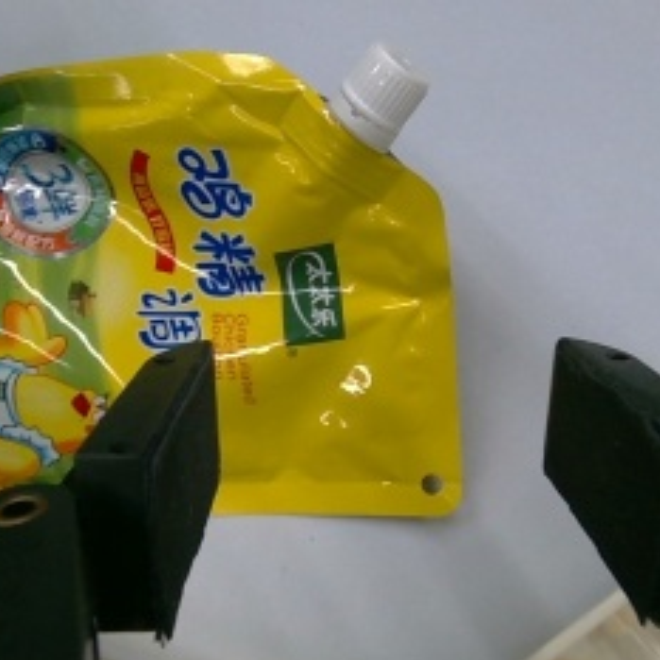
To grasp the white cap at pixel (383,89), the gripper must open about 0.02m.
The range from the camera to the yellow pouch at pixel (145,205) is 0.19m.
